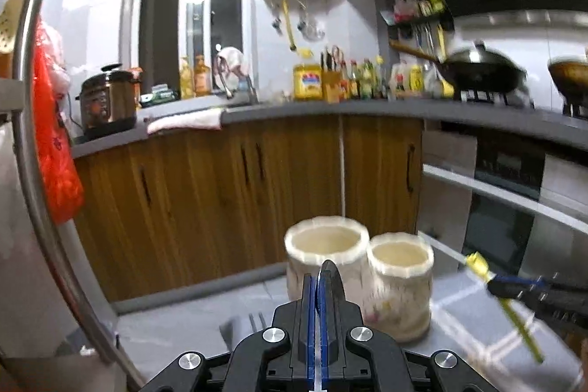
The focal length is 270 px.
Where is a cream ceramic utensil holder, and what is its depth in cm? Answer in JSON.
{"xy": [314, 240], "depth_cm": 29.5}
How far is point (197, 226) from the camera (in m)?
1.020
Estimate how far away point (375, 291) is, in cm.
27.2
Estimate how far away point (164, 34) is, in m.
1.191
